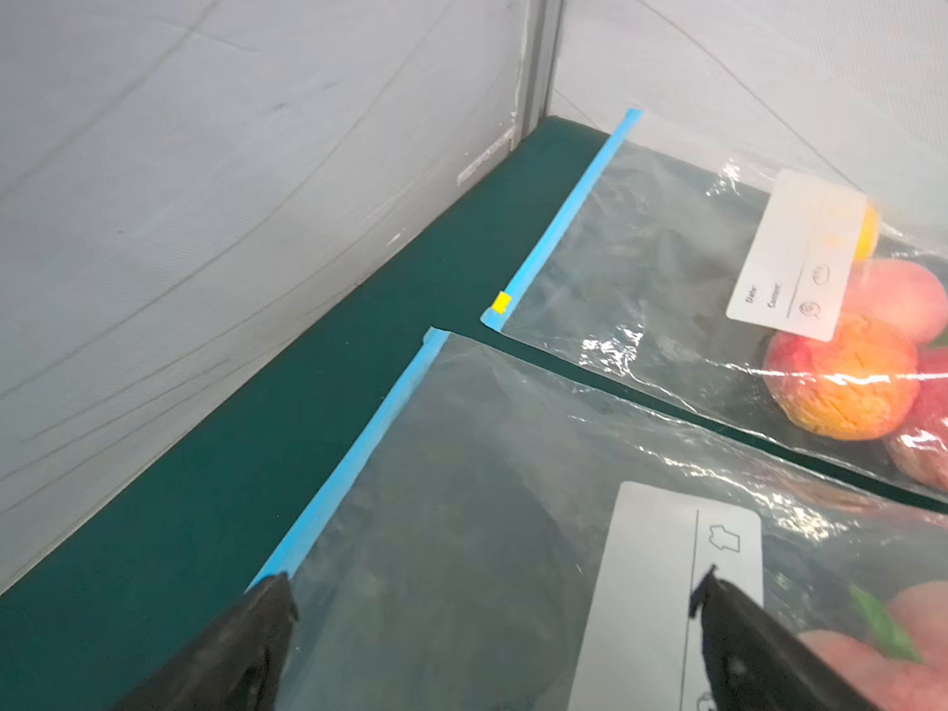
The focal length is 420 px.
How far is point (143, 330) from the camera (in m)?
0.215
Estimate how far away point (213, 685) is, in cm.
7.2
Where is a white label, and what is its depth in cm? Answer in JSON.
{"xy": [787, 295], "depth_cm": 23.8}
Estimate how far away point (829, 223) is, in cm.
25.7
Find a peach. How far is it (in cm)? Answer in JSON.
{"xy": [841, 386], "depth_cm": 21.6}
